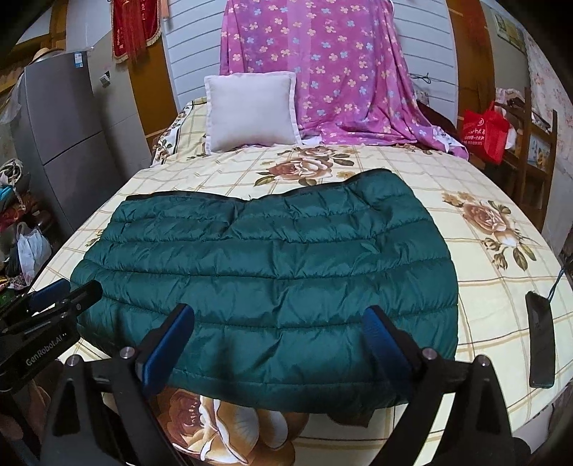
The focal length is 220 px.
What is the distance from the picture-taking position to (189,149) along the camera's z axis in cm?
94.8

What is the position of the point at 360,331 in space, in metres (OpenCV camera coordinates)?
(0.060, 0.062, 0.140)

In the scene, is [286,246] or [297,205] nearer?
[286,246]

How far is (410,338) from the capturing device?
0.07 m

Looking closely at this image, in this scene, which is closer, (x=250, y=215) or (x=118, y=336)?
(x=118, y=336)

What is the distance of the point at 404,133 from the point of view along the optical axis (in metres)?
0.81

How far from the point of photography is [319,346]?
0.14m

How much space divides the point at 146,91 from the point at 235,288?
161.5 centimetres

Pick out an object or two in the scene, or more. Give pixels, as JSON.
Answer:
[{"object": "black phone", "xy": [541, 341]}, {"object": "cream floral checked sheet", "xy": [494, 258]}]

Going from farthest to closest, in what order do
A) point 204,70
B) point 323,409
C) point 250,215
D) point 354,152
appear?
point 204,70
point 354,152
point 250,215
point 323,409

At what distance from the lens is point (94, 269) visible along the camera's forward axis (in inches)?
8.32

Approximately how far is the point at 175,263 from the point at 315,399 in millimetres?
168

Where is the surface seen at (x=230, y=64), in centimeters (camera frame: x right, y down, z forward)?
(-21.8, -85.1, 76.1)

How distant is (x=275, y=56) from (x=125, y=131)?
4.257ft

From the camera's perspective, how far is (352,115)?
0.89 meters

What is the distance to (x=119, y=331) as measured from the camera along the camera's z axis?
157 millimetres

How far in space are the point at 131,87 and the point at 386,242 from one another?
1.77m

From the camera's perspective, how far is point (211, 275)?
0.18 m
